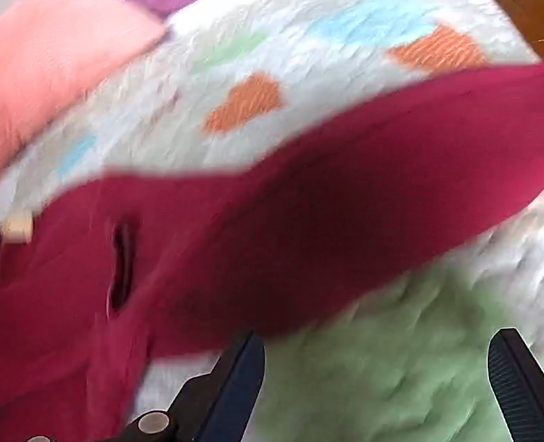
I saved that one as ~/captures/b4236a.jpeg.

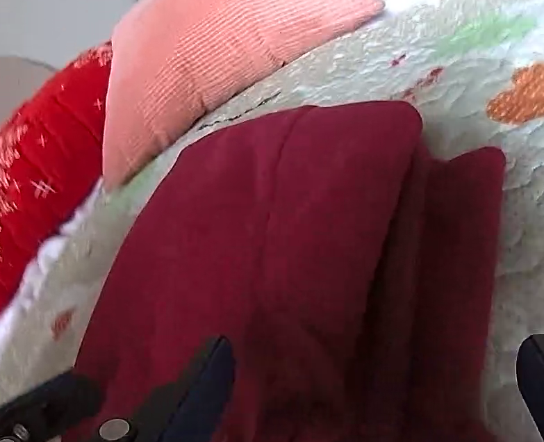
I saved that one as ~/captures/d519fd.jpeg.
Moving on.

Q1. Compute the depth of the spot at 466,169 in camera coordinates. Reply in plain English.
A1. Around 7.3 inches.

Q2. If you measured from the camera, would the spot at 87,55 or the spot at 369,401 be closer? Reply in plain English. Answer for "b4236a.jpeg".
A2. Should be the spot at 369,401.

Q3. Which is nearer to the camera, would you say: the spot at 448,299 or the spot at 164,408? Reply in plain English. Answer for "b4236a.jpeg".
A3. Looks like the spot at 448,299.

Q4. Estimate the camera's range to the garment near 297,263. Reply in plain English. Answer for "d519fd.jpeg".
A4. It's roughly 6.2 inches from the lens.

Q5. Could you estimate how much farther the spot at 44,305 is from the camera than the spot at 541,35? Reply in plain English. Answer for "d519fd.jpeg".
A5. That's about 9.6 inches.

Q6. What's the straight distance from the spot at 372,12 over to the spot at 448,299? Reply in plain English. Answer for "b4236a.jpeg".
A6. They're about 10.1 inches apart.

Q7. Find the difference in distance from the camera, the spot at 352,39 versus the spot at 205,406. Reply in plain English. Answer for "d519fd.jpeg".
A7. Roughly 13.8 inches.

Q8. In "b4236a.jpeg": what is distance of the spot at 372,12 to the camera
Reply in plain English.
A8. 12.1 inches or so.

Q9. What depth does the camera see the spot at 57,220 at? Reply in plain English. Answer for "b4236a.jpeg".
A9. Around 12.5 inches.

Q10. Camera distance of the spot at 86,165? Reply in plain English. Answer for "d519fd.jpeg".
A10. That's 26.9 inches.

